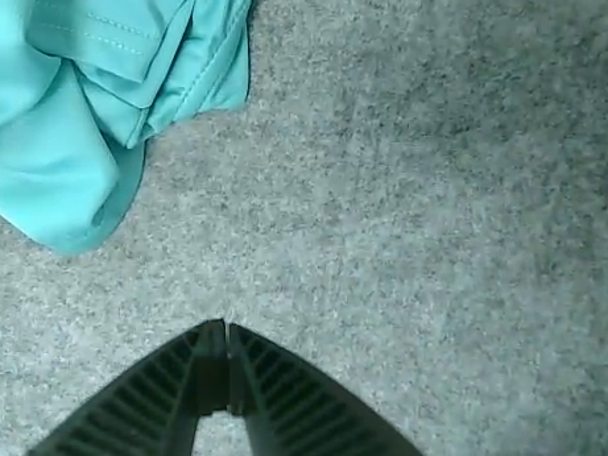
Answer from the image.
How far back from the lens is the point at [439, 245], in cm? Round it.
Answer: 24 cm
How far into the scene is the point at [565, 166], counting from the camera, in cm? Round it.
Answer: 24 cm
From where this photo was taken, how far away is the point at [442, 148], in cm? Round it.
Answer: 24 cm
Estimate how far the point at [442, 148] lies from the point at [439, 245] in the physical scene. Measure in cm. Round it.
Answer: 4 cm
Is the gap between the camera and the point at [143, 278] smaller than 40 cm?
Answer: Yep
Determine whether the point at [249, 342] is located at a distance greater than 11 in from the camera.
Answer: Nope
